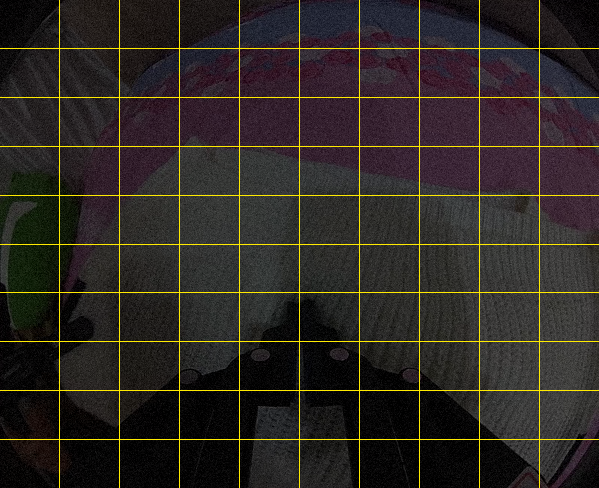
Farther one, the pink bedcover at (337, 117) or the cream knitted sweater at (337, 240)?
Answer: The pink bedcover is the farther one.
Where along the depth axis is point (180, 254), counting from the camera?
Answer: Close to 5.5 inches.
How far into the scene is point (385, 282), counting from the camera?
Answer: Close to 4.4 inches.
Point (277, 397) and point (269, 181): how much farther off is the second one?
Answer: Around 3.6 inches deeper.
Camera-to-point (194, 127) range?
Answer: I'd estimate 8.4 inches.
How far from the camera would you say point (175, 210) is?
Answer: Roughly 6.1 inches from the viewpoint.
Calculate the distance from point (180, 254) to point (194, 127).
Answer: ~6.4 inches
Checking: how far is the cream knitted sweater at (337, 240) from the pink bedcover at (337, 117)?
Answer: Around 4.2 inches.
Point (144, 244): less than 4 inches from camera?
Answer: no
